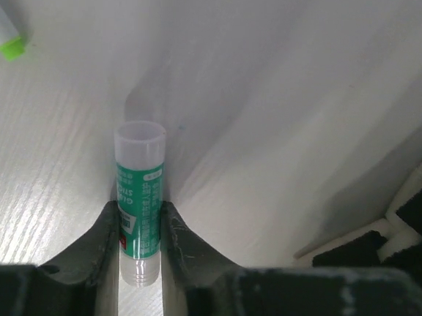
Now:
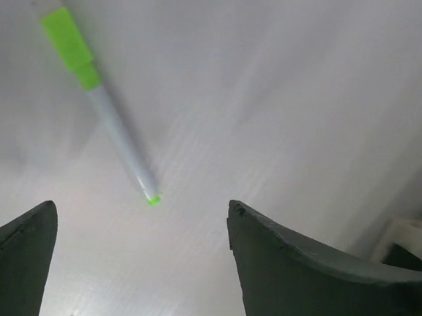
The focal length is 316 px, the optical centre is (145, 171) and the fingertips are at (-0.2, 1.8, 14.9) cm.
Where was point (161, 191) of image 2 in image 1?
[29, 40]
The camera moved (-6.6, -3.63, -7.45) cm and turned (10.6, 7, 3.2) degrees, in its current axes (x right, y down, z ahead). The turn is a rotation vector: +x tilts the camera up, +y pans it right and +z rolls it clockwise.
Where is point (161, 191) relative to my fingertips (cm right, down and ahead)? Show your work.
Same point in image 1: (29, 40)
Lens distortion: small
Corrected for the turn = (29, 40) rotated by (-10.6, -7, -3.2) degrees = (-15, 107)
Parallax in x = -15 - 161 = -176 px
Pixels from centre = -15 - 145 = -160 px
Depth = (focal length × move right - pixels from centre × move ahead) / parallax = (316 × (-6.6) - (-160) × (-7.45)) / (-176) = (-2085.6 - 1192) / (-176) = -3277.6 / (-176) = 18.6 cm
Right of the camera = (x - centre x) × depth / focal length = (161 - 145) × 18.6 / 316 = 0.9 cm
Down from the camera = (y - centre y) × depth / focal length = (191 - 171) × 18.6 / 316 = 1.2 cm
From the fingertips = (right, down, depth) - fingertips = (0.9, 1.2, 18.6) - (-0.2, 1.8, 14.9) = (1.1, -0.6, 3.7) cm
Between the fingers? no
